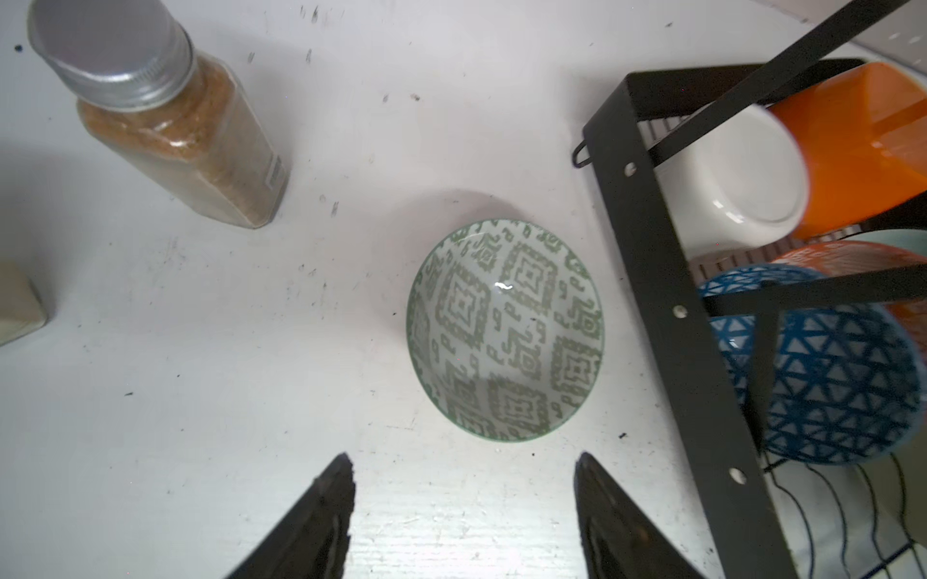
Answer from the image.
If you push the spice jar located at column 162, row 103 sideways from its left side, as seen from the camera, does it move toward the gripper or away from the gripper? Toward the gripper
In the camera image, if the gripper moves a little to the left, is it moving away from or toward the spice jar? Toward
